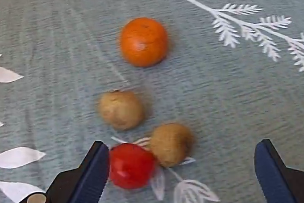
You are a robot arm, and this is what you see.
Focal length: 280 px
please estimate depth for the tomato near 131,165
Report lengths in cm.
Answer:
About 14.5 cm from the camera.
I need the width of the orange near 143,40. Report lengths in cm.
Answer:
Just about 3.9 cm.
